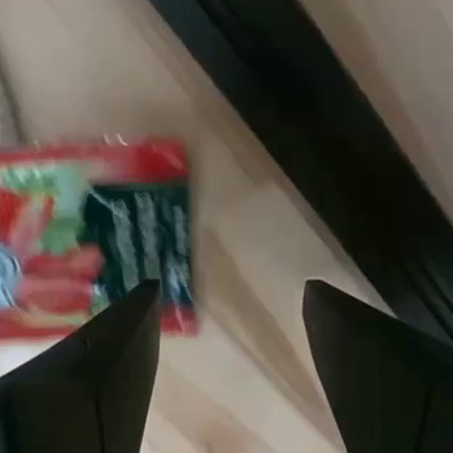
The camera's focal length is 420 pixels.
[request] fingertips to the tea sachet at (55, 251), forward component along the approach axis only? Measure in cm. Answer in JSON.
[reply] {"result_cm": 0.6}
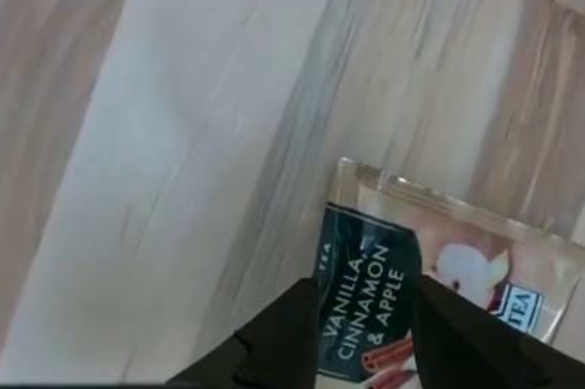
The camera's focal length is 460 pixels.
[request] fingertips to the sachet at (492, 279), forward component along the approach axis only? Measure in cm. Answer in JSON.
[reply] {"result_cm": 1.6}
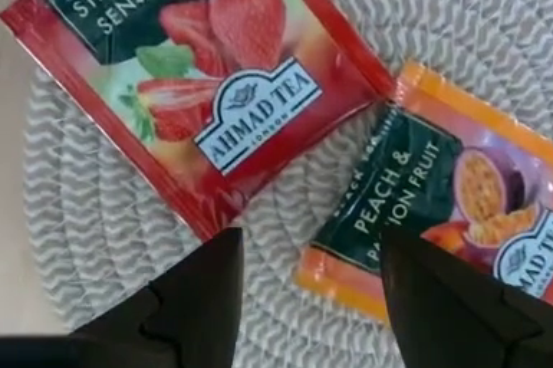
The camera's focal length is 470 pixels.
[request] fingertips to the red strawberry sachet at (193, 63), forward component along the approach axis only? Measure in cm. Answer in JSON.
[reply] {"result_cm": 1.8}
